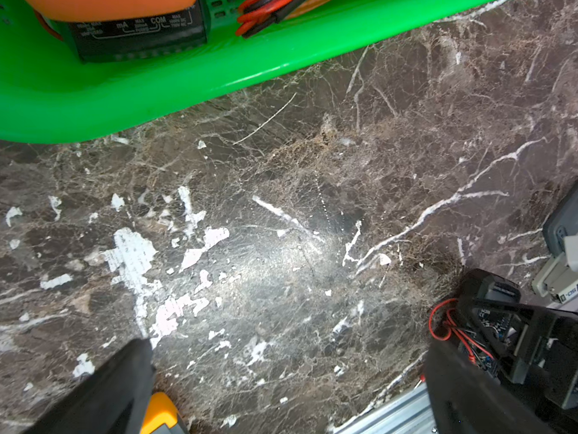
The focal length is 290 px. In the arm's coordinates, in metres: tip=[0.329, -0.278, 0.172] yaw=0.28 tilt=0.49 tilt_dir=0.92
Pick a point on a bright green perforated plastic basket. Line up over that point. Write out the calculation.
Bright green perforated plastic basket: pixel (153, 86)
Where the gripper would land: (214, 224)
Error right in the picture: about -0.036 m
Error up in the picture: about 0.086 m
Picture right, in the arm's axes = (cos(yaw), sin(yaw)) = (cos(0.28), sin(0.28)) = (0.961, 0.276)
Picture up, in the arm's axes = (-sin(yaw), cos(yaw)) = (-0.276, 0.961)
Move = error right * picture right + error up * picture up = -0.036 * (0.961, 0.276) + 0.086 * (-0.276, 0.961) = (-0.058, 0.073) m
Goal = tip + move = (0.329, -0.278) + (-0.058, 0.073) = (0.271, -0.205) m
Length of the move = sqrt((-0.058)^2 + 0.073^2) = 0.093 m
Lined up before moving (within 0.02 m)? 0.093 >= 0.02, so no
